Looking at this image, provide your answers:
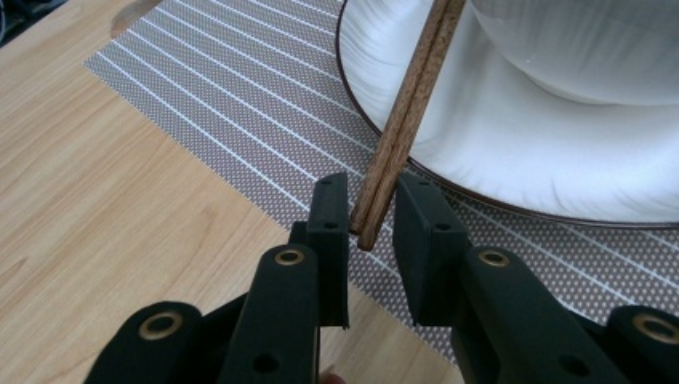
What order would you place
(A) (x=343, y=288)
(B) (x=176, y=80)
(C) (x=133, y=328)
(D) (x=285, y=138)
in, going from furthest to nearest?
1. (B) (x=176, y=80)
2. (D) (x=285, y=138)
3. (A) (x=343, y=288)
4. (C) (x=133, y=328)

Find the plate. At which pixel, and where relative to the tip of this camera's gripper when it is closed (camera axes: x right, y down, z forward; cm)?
[514,160], offset (5.7, -1.9, 1.8)

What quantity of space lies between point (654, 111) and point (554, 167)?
1.76 inches

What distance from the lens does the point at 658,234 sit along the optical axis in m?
0.119

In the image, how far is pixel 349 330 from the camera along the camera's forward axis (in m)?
0.122

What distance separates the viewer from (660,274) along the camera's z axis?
11.3cm

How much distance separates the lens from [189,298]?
0.139 meters

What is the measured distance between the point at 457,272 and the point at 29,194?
0.219 meters

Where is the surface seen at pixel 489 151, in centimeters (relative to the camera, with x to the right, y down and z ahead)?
(5.8, -1.6, 13.5)

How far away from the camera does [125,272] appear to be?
0.492 ft

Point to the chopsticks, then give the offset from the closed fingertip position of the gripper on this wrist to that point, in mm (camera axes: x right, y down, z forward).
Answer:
(409, 112), offset (11, -31, -12)

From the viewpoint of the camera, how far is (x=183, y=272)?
5.70 inches

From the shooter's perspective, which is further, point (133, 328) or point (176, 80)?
point (176, 80)

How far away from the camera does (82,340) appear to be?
13.9 cm

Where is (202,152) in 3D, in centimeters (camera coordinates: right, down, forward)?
(-6.8, -2.0, 17.3)

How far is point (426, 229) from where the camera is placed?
2.94 inches

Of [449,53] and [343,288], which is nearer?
[343,288]

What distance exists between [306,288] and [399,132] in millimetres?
57

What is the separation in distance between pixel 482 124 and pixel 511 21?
4.5 centimetres
